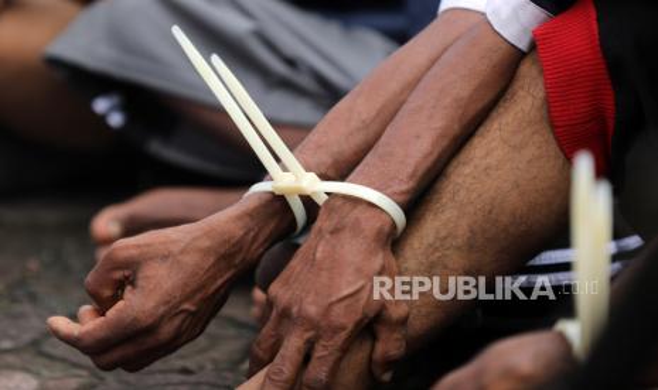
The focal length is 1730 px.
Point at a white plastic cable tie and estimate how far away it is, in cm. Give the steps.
Position in the image: (276, 144)
Edge pixels: (171, 28), (398, 235)
Span in pixels = sqrt((398 - 171)^2 + (235 - 28)^2) = 307 px
Actual span ≈ 24.0 cm
Depth = focal length * actual span / span in pixels = 1730 * 24.0 / 307 = 135.2 cm
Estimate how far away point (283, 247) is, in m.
1.410
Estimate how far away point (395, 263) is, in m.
1.324
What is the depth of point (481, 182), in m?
1.345
